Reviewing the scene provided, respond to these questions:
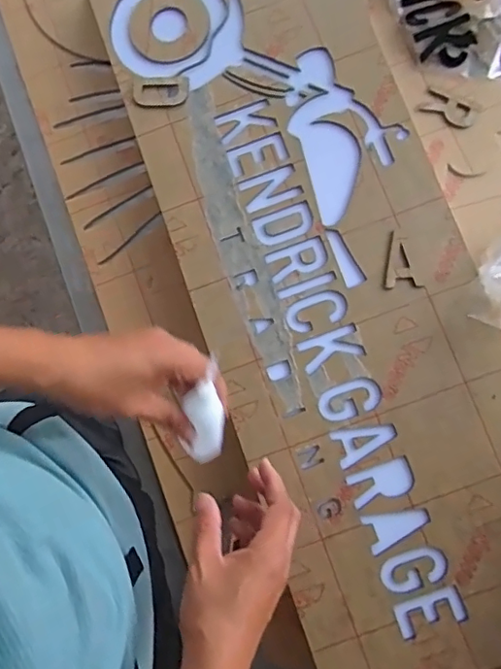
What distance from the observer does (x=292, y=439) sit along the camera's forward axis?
0.58 m

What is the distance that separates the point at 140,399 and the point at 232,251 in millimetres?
240

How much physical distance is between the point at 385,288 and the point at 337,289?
0.05 metres

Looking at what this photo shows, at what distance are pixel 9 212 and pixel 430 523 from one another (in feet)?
4.51

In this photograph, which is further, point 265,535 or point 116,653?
point 265,535

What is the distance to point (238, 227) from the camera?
2.033 feet

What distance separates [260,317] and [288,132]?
0.22 meters

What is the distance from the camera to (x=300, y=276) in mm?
608

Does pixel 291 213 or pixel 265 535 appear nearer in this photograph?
pixel 265 535

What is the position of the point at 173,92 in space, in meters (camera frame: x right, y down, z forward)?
(-0.092, -0.288, 0.653)

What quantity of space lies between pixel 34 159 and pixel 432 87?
0.51 m

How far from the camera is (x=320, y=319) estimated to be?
59.9 cm

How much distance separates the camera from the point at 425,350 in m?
0.58

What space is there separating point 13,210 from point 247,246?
1.12 metres

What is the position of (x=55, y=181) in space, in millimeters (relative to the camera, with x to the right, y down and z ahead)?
(-250, -197, 703)

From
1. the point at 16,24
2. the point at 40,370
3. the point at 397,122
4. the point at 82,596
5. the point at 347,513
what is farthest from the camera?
the point at 16,24

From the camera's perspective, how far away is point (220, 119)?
0.64 m

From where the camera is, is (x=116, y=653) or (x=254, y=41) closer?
(x=116, y=653)

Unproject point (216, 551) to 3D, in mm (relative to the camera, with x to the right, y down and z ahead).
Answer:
(-27, 169, 426)

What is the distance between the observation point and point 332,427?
1.908 ft

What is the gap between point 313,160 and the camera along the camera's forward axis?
0.63 meters

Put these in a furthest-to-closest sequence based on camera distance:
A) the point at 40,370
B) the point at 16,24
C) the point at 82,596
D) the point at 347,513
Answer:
the point at 16,24 > the point at 347,513 > the point at 40,370 > the point at 82,596

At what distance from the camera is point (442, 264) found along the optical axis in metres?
0.59
